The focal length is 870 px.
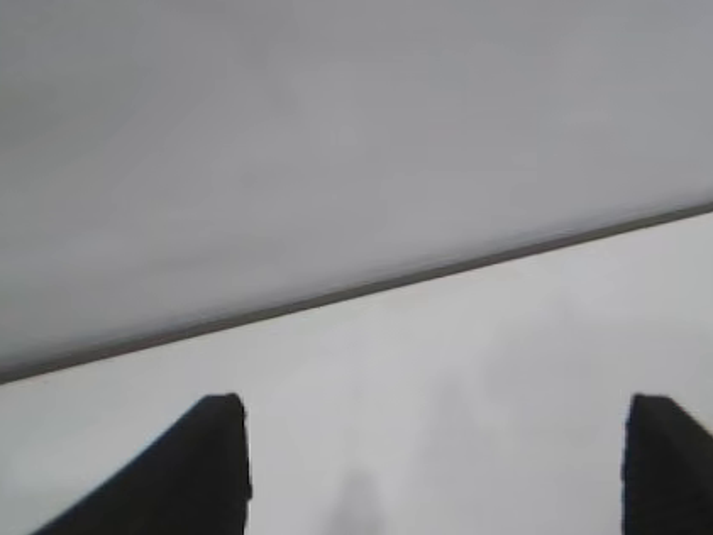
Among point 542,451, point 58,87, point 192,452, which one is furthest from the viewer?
point 542,451

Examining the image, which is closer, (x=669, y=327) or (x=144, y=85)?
(x=144, y=85)

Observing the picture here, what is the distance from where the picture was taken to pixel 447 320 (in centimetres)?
31.2

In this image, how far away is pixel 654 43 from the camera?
272 millimetres

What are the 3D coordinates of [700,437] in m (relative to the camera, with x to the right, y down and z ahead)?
(0.041, 0.021, 0.103)

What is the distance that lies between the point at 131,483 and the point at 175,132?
160 millimetres

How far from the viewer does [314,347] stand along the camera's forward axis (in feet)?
0.989

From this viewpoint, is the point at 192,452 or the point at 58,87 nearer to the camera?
the point at 192,452

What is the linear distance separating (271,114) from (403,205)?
0.250ft

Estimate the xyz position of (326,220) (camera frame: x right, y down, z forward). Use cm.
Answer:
(-1.0, -1.6, 30.1)

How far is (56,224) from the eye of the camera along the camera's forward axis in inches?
10.30

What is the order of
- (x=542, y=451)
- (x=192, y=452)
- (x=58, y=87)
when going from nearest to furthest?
(x=192, y=452), (x=58, y=87), (x=542, y=451)

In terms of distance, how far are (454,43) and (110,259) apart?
127 mm

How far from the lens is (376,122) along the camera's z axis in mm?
265

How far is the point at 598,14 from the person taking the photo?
0.828ft

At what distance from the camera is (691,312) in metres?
0.328

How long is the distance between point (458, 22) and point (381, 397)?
0.418 ft

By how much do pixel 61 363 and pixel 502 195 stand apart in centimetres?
16.8

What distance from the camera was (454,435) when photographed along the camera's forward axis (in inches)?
11.62

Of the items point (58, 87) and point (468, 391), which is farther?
point (468, 391)

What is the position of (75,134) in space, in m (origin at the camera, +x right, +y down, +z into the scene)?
(-0.072, -0.034, 0.233)

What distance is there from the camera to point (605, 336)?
1.046 ft

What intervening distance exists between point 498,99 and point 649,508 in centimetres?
18.6
